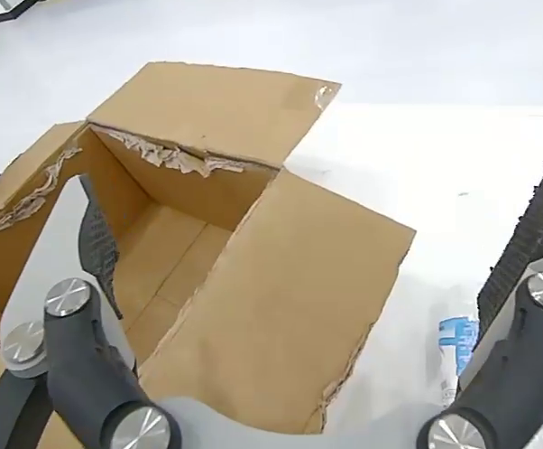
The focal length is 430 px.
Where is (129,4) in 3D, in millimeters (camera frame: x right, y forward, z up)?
(-1151, 3281, 1689)

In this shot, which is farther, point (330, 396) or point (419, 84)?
point (419, 84)

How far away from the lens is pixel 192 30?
2.58 m

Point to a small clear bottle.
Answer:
[455, 343]

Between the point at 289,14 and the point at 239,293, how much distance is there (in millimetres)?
2244

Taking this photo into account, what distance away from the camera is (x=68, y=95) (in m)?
2.62

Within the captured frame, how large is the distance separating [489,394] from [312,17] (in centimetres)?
234.2

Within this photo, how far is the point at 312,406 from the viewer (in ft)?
0.96

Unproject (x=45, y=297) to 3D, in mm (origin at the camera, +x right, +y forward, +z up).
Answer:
(-44, 93, -14)

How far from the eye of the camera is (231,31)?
7.825ft

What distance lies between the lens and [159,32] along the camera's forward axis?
2747 millimetres

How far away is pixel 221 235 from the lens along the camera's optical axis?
56.2 centimetres

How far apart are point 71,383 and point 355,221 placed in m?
0.28

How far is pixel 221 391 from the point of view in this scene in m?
0.30

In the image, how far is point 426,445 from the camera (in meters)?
0.06

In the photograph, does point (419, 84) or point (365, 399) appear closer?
point (365, 399)

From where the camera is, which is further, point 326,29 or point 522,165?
point 326,29

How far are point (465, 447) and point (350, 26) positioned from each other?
213.7 cm
